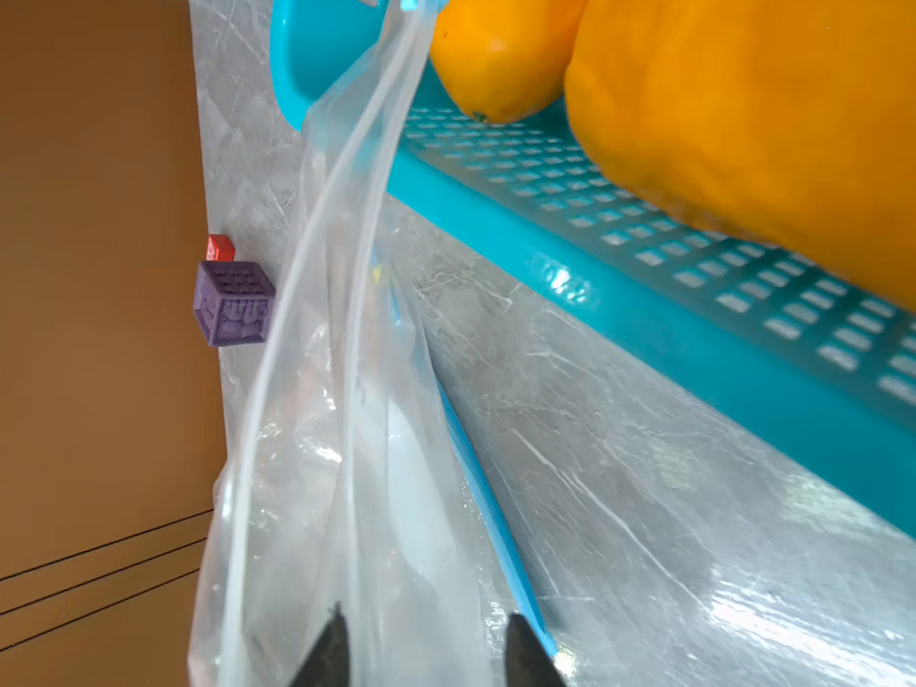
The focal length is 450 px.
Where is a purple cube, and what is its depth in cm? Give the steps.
Pixel: (232, 305)
Opposite edges: (227, 346), (238, 262)
Apparent span = √((238 − 227)² + (346 − 262)²) = 85 px
Real span ≈ 7.6 cm
Distance = focal length × real span ÷ apparent span = 450 × 7.6 ÷ 85 = 40.2 cm
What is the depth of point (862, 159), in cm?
7.6
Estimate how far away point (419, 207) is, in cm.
13.9
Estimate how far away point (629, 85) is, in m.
0.116
